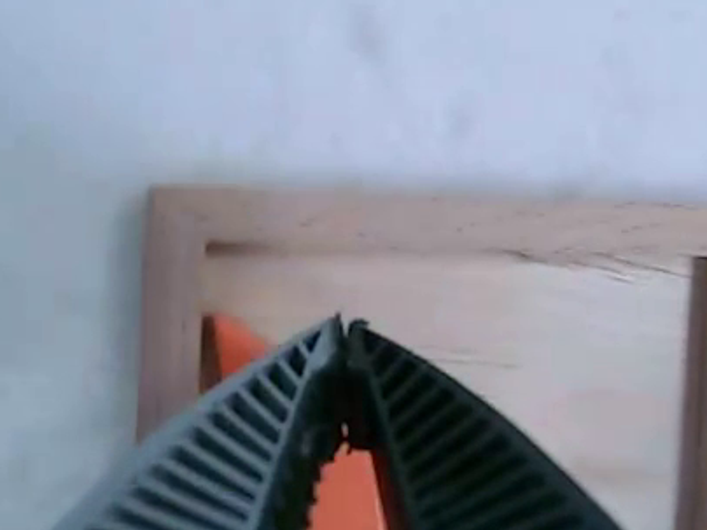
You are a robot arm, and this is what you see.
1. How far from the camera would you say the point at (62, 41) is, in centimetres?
14.0 centimetres
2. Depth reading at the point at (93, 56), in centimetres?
14.1 centimetres
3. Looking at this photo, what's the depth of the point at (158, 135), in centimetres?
14.3 centimetres
